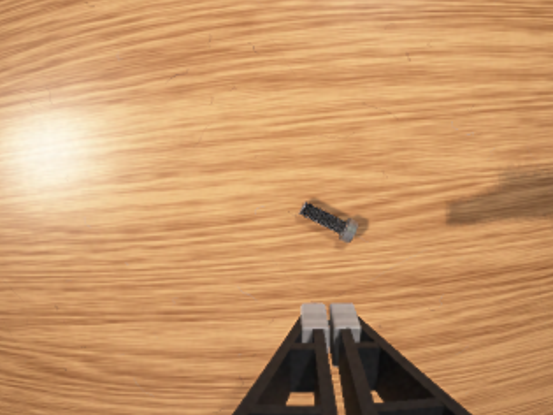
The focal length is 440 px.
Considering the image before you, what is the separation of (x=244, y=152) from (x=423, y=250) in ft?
0.36

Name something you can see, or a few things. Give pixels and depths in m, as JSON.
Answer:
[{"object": "bolt", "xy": [330, 222], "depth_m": 0.221}]

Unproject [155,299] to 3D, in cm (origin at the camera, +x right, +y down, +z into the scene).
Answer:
(-7.0, 5.3, 24.5)

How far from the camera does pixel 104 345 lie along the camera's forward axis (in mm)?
254

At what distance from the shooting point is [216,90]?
0.22m

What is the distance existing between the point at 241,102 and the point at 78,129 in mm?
93

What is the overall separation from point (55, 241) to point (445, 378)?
251 millimetres

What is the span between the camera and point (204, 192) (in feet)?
0.75

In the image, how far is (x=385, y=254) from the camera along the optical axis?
23.3 cm

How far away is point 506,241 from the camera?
0.23 metres

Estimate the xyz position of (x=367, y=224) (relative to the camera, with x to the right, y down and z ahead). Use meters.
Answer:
(0.048, 0.009, 0.230)

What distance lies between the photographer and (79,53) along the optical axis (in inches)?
8.52

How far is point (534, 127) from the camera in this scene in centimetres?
21.4

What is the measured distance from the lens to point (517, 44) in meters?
0.20
